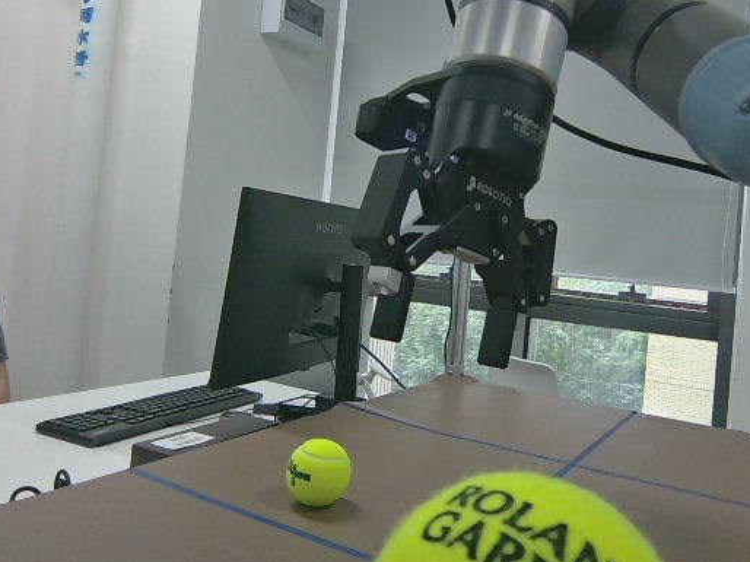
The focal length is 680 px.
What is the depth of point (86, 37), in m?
2.407
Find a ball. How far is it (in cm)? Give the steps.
Position in the image: (317, 475)
Opposite edges: (318, 438), (318, 505)
Apparent size = 505 − 438 = 67 px
True size ≈ 6.7 cm
Depth = focal length × true size / apparent size = 680 × 6.7 / 67 = 68.0 cm
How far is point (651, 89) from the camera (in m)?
0.433
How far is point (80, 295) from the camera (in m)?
2.451
